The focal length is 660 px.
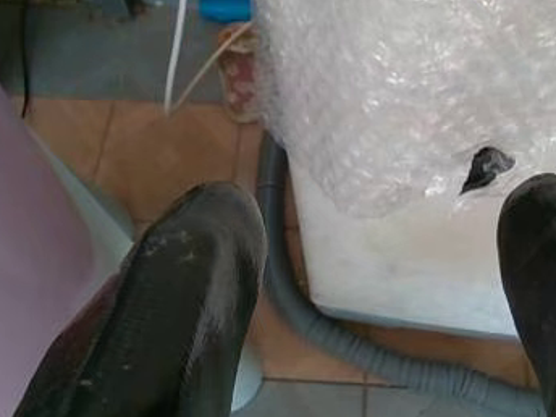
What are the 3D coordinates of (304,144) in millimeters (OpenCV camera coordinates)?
(14, -32, 328)

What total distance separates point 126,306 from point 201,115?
2.922ft

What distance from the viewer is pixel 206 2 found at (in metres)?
0.978

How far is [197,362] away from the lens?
67mm

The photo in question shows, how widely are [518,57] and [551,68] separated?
0.013 meters

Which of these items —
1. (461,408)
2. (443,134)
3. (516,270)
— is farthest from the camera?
(461,408)

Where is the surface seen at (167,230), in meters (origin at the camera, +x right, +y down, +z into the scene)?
(-0.013, 0.003, 0.079)

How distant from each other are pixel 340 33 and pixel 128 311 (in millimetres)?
207

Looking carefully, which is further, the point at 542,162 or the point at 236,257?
the point at 542,162

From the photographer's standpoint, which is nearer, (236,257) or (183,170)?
(236,257)

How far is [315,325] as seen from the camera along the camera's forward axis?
2.619 ft

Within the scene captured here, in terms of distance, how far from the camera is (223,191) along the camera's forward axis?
0.315ft

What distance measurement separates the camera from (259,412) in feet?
2.625

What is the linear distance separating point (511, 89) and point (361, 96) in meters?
0.064

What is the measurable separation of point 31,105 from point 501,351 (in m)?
0.720

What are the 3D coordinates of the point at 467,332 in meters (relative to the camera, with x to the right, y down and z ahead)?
(0.222, 0.144, 0.759)

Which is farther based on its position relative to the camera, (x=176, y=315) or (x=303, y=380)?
(x=303, y=380)

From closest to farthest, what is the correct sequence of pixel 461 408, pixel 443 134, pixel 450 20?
pixel 450 20 < pixel 443 134 < pixel 461 408

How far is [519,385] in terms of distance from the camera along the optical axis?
77.1 centimetres

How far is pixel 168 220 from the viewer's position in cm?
8.2

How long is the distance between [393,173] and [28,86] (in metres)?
0.798

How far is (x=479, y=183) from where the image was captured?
305 mm

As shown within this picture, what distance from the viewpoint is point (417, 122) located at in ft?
0.912
